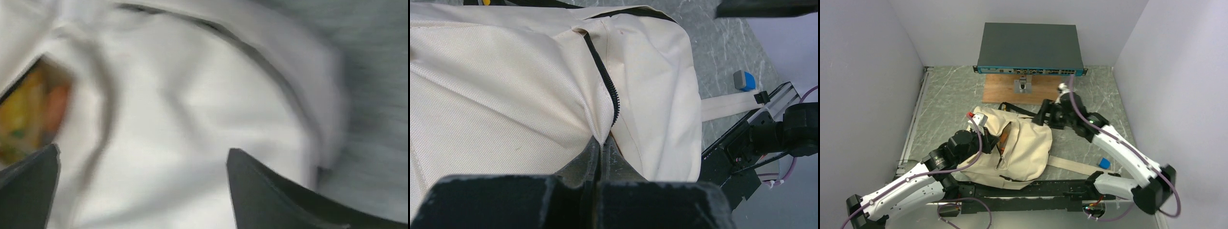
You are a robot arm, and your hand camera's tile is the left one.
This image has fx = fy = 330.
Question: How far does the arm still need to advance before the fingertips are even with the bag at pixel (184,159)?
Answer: approximately 5.4 cm

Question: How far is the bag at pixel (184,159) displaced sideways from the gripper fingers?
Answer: right by 2.8 cm

